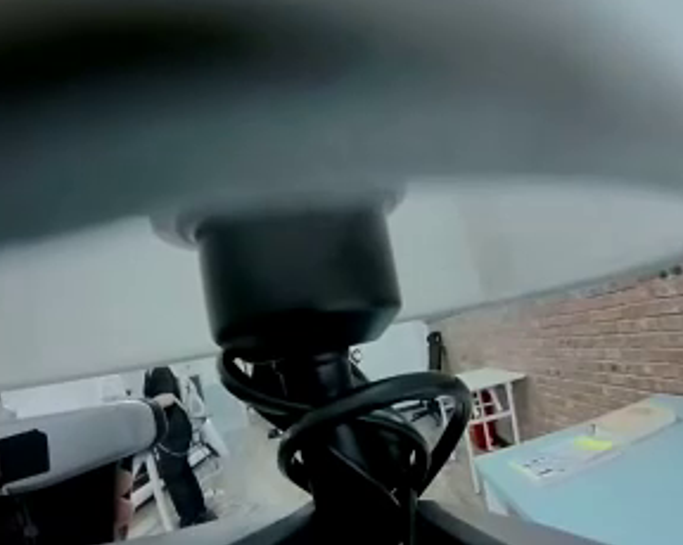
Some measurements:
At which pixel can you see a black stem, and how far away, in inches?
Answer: [299, 297], 3.3 inches
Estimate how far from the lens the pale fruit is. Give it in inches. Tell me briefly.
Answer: This photo doesn't show any pale fruit.
